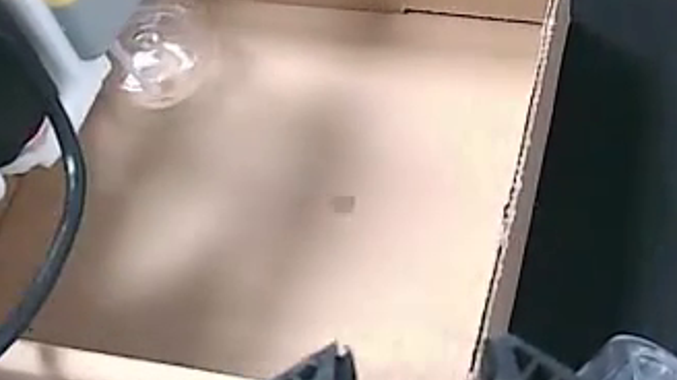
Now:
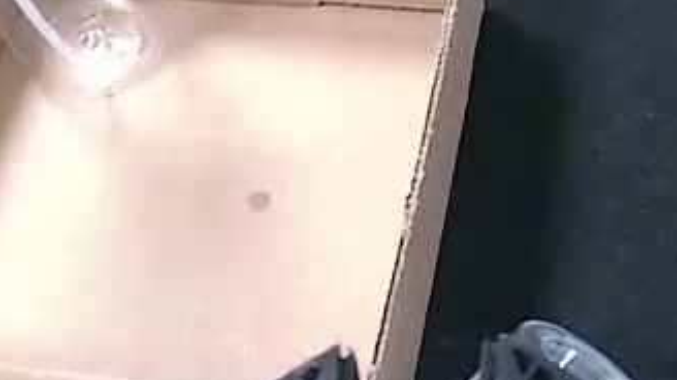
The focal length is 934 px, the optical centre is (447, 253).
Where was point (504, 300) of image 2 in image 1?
[589, 314]
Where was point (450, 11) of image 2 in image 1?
[549, 23]
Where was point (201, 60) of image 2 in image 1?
[286, 64]
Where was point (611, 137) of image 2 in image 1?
out of view
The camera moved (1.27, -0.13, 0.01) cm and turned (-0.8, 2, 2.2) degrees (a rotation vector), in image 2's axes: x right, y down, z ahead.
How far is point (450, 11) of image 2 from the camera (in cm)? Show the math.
Match in image 1: (549, 23)
Lens distortion: small
With the camera's turn undone = (549, 23) rotated by (0.8, -2, -2.2) degrees = (507, 7)
Shift in x = 507 − 450 = 57 px
Pixels from centre = 507 − 447 = 60 px
Depth = (focal length × move right − pixels from centre × move ahead) ÷ shift = (934 × 1.27 − 60 × 0.01) ÷ 57 = (1186.18 − 0.6) ÷ 57 = 1185.58 ÷ 57 = 20.8 cm
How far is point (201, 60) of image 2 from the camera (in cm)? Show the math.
Match in image 1: (286, 64)
Lens distortion: small
With the camera's turn undone = (286, 64) rotated by (0.8, -2, -2.2) degrees = (244, 56)
Shift in x = 244 − 201 = 43 px
Pixels from centre = 244 − 447 = -203 px
Depth = (focal length × move right − pixels from centre × move ahead) ÷ shift = (934 × 1.27 − (-203) × 0.01) ÷ 43 = (1186.18 − (-2.03)) ÷ 43 = 1188.21 ÷ 43 = 27.6 cm
